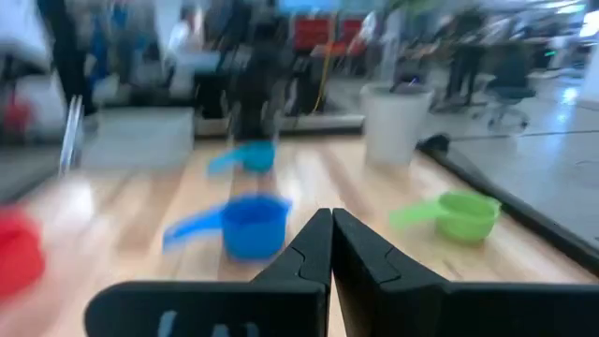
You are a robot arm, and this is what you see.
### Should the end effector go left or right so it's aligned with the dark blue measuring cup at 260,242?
Left.

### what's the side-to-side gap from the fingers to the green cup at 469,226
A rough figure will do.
Right: 19 centimetres.

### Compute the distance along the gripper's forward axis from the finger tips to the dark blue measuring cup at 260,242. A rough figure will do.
Approximately 19 centimetres.

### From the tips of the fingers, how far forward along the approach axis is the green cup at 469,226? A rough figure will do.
Approximately 22 centimetres.

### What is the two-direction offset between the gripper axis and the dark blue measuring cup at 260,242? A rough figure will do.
Left: 6 centimetres / down: 14 centimetres.

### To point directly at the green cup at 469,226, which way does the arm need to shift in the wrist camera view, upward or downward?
Down.

